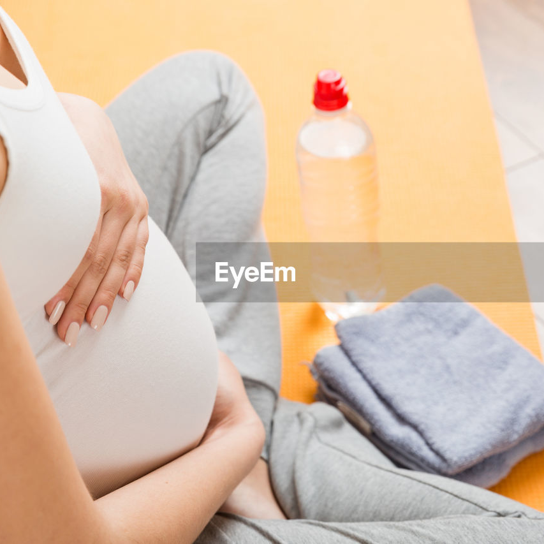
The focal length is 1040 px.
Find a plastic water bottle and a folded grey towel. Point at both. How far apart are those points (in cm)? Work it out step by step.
Plastic water bottle: pixel (339, 201), depth ≈ 107.1 cm
Folded grey towel: pixel (443, 388), depth ≈ 92.7 cm
Offset across the image ≈ 19.8 cm
Depth offset = 107.1 - 92.7 = 14.4 cm
Distance = √(offset across the image² + depth offset²) = √(19.8² + 14.4²) = 24.5 cm
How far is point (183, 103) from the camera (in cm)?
95.1
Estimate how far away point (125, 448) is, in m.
0.71
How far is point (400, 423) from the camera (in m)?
0.91
